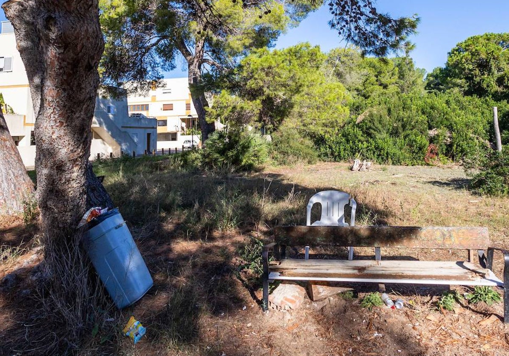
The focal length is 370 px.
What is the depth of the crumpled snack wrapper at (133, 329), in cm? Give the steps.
Edges: (128, 321), (144, 335)
Actual size ≈ 15.9 cm
Size in the image = √((144 - 128)² + (335 - 321)²) = 21 px
Depth = focal length × actual size / size in the image = 370 × 15.9 / 21 = 280.1 cm
